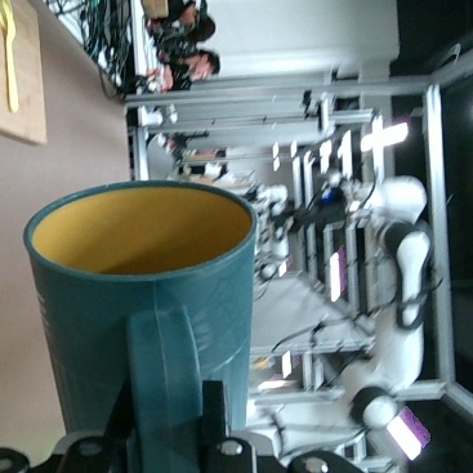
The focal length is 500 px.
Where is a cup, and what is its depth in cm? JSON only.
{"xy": [164, 320], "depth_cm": 13.4}
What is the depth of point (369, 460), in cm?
155.7
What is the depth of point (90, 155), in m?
1.280
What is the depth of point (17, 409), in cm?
72.9
